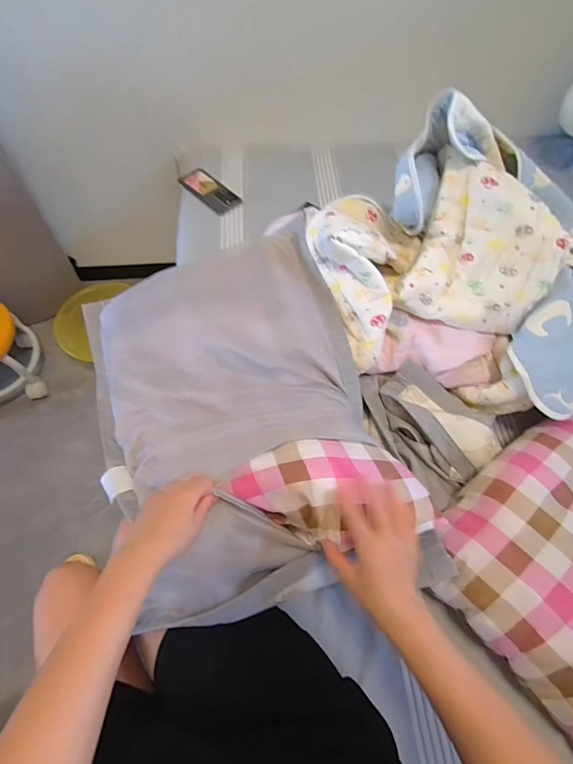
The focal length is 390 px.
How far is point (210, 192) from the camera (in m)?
0.956
